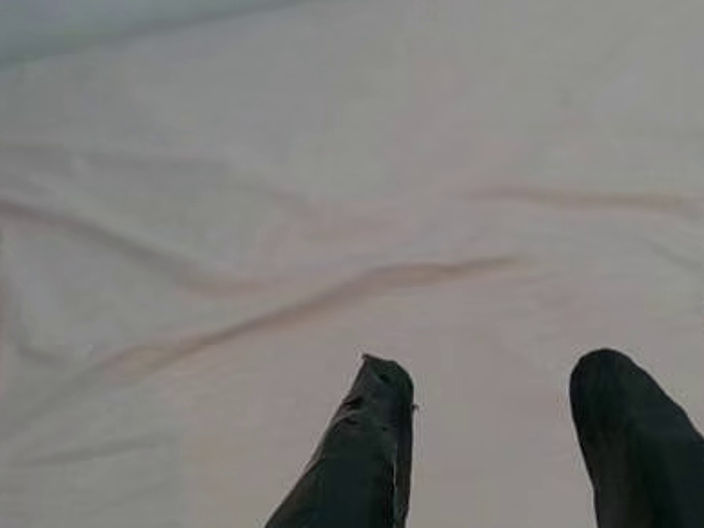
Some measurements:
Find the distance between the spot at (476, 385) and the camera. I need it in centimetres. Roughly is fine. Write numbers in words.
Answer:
forty-six centimetres
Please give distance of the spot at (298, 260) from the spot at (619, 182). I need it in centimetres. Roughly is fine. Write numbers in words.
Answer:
twenty-six centimetres
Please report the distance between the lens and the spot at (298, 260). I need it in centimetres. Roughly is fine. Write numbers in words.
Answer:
fifty-eight centimetres
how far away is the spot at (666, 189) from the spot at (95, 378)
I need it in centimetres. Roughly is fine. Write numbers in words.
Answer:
forty-four centimetres
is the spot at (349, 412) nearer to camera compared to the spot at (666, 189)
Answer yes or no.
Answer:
yes
